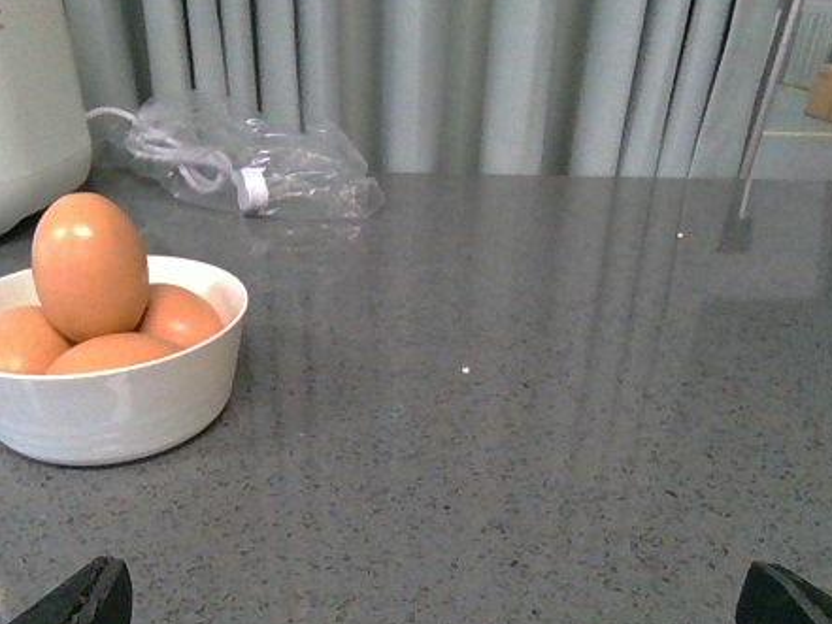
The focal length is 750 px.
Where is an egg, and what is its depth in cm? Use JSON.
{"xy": [89, 255], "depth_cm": 27.7}
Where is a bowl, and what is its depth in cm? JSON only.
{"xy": [116, 415], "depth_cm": 26.3}
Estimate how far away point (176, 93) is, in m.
0.67
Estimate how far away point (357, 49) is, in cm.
66.6
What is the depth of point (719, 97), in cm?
66.3
